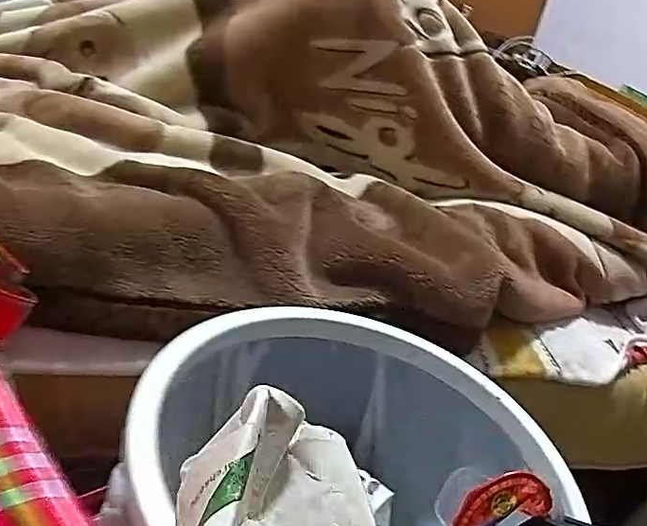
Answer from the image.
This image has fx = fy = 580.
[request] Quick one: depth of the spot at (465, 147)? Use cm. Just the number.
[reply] 86.7
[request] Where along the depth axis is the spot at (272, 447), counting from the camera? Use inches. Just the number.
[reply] 5.5
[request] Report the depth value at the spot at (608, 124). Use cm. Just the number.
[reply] 100.3
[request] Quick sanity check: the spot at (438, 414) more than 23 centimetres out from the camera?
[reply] yes
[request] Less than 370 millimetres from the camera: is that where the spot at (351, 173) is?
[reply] no
